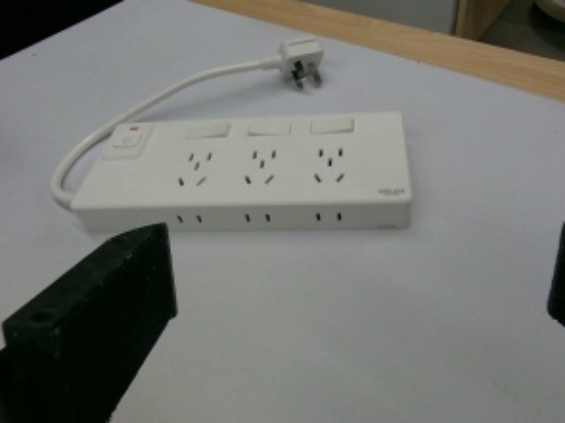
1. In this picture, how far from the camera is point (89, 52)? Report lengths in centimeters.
Around 47.5 centimeters.
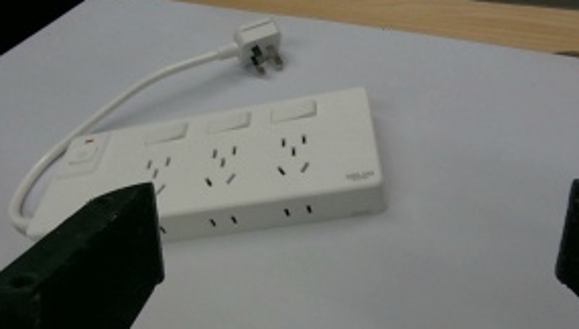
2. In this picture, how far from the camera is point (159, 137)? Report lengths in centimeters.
Around 30.3 centimeters.
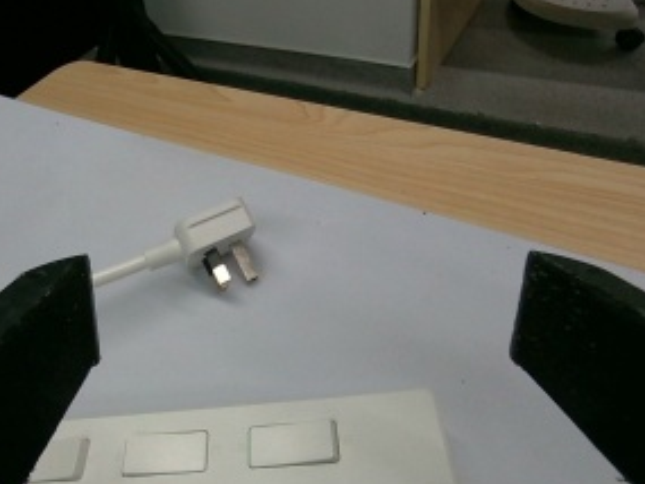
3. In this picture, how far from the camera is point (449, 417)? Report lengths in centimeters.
Around 19.1 centimeters.
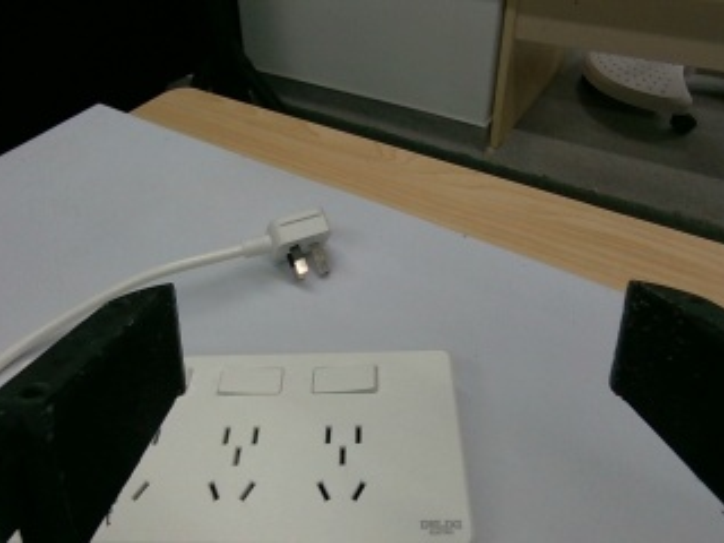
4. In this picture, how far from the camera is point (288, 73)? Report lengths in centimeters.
Around 165.6 centimeters.
